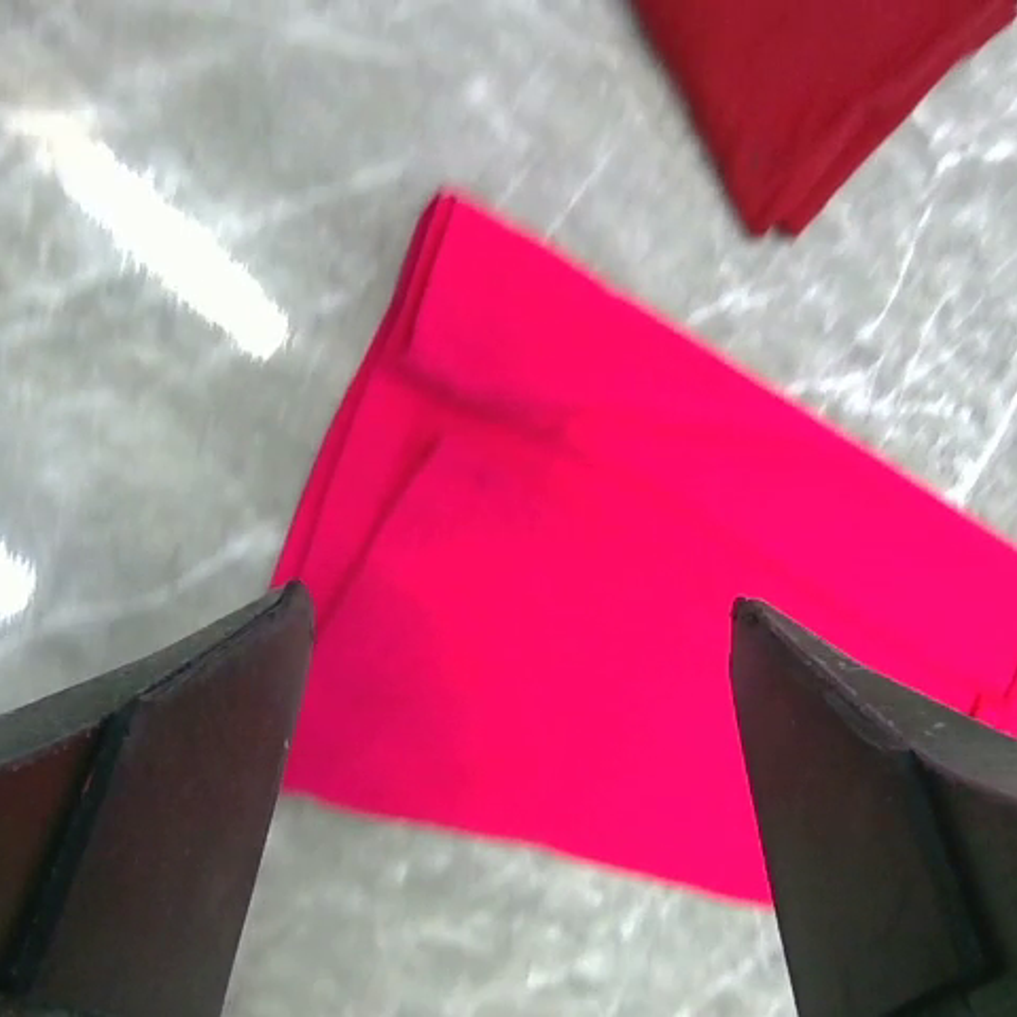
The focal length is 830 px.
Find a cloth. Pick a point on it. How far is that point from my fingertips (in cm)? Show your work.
Where the fingertips would meet: at (519, 612), depth: about 14.9 cm
Cloth: at (551, 488), depth: about 34.9 cm
Forward = object depth - fingertip depth = 34.9 - 14.9 = 20.0 cm
Right of the fingertips: about 0.6 cm
Down from the fingertips: about -2.8 cm
Straight-line distance = sqrt(forward^2 + right^2 + down^2) = sqrt(20.0^2 + 0.6^2 + (-2.8)^2) = 20.2 cm
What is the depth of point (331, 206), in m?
0.299
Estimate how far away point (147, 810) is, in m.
0.091
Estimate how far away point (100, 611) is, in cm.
28.3
